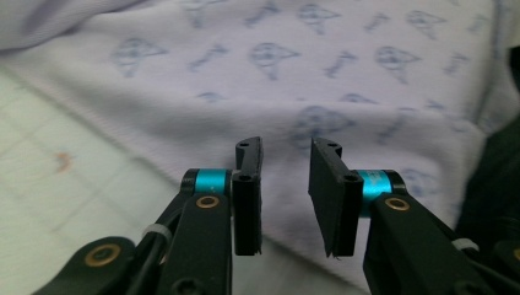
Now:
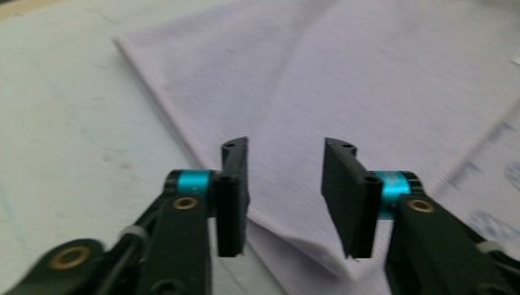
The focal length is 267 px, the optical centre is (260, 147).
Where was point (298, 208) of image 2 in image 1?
[42, 65]
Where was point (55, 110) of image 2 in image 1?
out of view
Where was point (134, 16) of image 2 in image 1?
out of view
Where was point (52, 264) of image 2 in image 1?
on the gripper
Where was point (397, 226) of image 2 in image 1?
on the gripper
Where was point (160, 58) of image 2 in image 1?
out of view
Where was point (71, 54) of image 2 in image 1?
out of view
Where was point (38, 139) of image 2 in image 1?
out of view
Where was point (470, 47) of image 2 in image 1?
out of view
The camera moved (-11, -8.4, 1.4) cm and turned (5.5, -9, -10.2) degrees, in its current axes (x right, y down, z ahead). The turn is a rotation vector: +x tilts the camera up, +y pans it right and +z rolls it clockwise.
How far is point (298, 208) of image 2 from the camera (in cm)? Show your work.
In image 1: (42, 65)
Lens distortion: small
Corrected for the turn = (42, 65) rotated by (-5.5, 9, 10.2) degrees = (122, 70)
Shift in x = 122 - 298 = -176 px
Pixels from centre = 122 - 260 = -138 px
Depth = (focal length * move right - pixels from centre * move ahead) / shift = (267 * (-11) - (-138) * 1.4) / (-176) = (-2937 - (-193.2)) / (-176) = -2743.8 / (-176) = 15.6 cm
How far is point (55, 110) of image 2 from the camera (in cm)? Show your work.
In image 1: out of view, so can't triangulate
Depth by eye ≈ 18.5 cm
